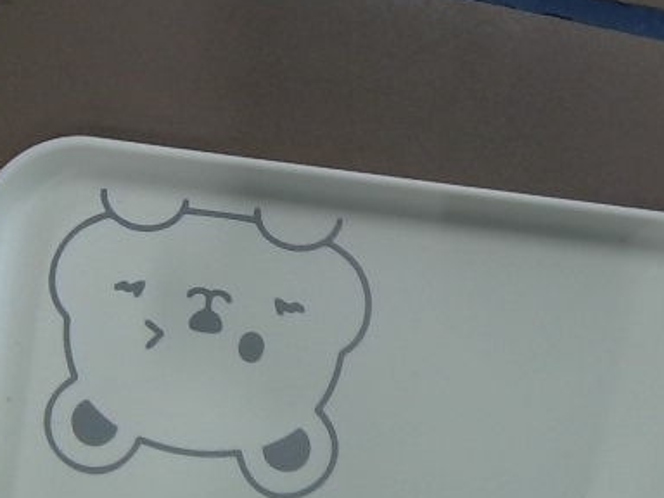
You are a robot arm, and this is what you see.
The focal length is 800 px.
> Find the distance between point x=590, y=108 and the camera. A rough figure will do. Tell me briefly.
260 mm, roughly.
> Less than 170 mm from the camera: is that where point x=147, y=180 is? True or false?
false
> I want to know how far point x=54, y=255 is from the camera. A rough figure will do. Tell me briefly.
I'd estimate 256 mm.
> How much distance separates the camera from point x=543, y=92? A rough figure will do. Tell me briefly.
Looks like 260 mm.
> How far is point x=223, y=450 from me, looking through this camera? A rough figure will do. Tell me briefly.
About 253 mm from the camera.
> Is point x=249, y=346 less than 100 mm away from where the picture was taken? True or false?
false
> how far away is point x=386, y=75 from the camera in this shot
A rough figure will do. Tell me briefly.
It's roughly 262 mm from the lens.
